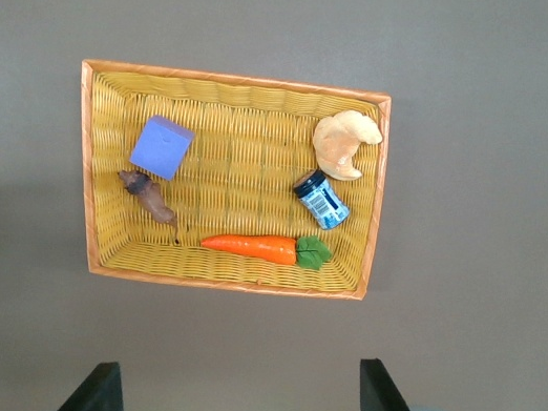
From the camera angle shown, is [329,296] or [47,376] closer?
[329,296]

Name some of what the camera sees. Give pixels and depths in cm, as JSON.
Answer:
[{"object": "yellow tray", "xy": [89, 175], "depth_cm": 52.8}]

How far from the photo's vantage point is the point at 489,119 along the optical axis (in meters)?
0.594

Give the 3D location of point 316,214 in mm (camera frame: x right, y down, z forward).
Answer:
(60, 14, 574)

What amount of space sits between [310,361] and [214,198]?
31.0 cm

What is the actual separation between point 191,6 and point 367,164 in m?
0.321

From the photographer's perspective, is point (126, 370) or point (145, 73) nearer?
point (145, 73)

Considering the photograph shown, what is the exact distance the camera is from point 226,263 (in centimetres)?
59.9

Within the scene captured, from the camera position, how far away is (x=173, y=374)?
65.6 cm

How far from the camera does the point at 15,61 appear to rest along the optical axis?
559 millimetres

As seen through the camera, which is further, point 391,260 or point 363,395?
point 391,260

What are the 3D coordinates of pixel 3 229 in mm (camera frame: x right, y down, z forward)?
(-408, 37, 603)

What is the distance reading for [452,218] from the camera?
621mm

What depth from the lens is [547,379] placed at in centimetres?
68.0

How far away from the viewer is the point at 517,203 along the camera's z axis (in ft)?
2.031

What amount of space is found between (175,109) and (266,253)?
0.794ft

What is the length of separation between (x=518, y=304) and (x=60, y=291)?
0.730 metres

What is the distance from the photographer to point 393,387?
0.412ft
